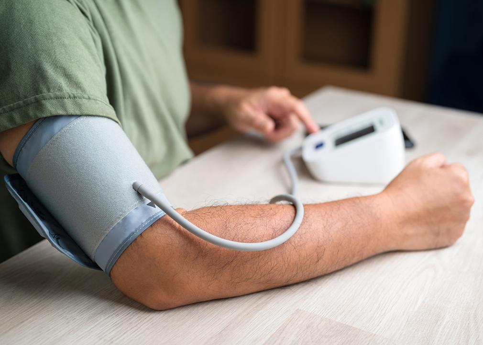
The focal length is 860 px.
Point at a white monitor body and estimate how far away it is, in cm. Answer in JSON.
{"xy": [356, 149], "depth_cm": 105.1}
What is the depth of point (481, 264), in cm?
89.6
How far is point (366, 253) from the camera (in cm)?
89.1
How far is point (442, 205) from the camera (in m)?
0.918
